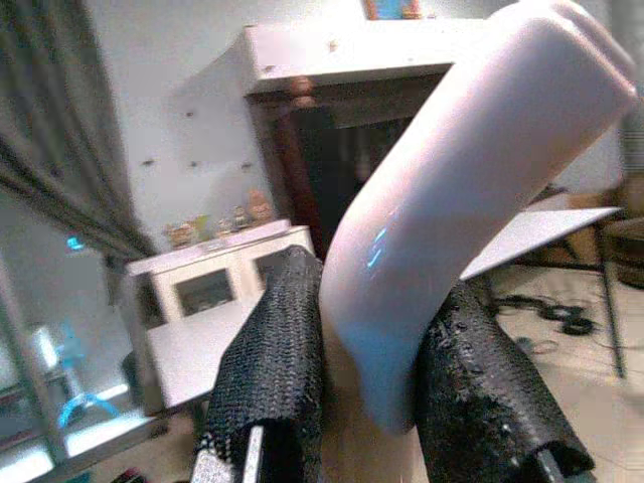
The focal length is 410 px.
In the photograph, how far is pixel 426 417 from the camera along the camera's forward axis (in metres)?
0.066

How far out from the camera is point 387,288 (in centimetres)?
6.4

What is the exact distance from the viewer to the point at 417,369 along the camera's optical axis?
2.78 inches

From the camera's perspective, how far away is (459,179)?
6.2 centimetres

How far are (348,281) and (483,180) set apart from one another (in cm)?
2.6

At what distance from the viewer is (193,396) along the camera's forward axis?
0.796 metres

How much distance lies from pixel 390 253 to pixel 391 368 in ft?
0.066

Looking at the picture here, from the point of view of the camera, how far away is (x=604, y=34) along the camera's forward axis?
6.4 centimetres

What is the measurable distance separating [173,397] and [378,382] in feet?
2.816

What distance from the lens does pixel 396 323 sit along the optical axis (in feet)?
0.215

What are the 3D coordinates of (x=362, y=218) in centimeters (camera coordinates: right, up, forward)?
(0.7, 0.3, 6.7)

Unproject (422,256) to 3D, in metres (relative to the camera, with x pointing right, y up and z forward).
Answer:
(0.015, -0.003, 0.063)

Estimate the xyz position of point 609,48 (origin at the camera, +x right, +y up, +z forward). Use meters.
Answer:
(0.044, 0.028, 0.062)

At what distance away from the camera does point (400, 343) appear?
67mm

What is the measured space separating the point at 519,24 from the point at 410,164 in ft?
0.084

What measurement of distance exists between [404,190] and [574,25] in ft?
0.114

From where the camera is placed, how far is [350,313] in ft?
0.219

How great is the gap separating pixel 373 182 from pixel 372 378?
0.033 metres
